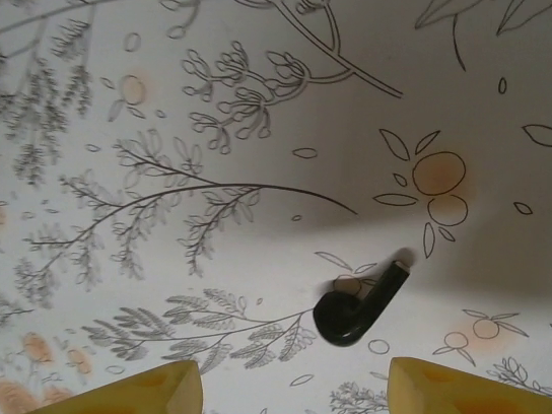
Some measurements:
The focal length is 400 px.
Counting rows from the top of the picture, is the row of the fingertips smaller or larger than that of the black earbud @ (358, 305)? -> Larger
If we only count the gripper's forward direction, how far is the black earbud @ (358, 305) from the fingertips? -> 2.6 cm
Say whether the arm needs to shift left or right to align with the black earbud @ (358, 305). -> Right
